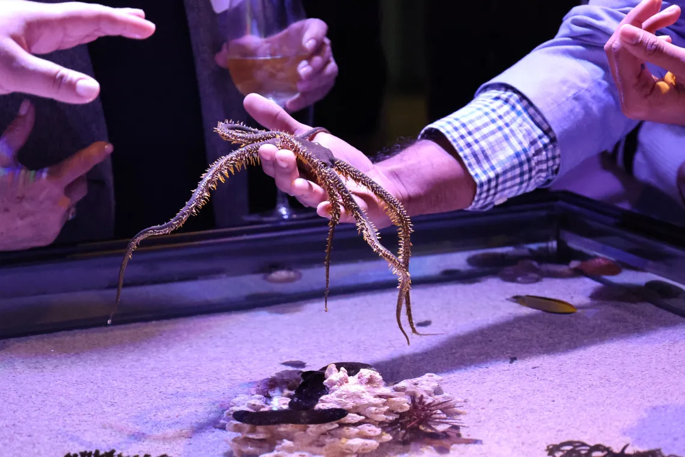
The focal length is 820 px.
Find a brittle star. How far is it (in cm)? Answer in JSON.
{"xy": [324, 178], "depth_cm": 61.9}
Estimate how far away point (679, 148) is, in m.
0.88
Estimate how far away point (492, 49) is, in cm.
104.6
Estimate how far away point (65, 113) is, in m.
0.88
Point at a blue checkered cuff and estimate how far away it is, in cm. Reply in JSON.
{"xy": [502, 144], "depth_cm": 80.2}
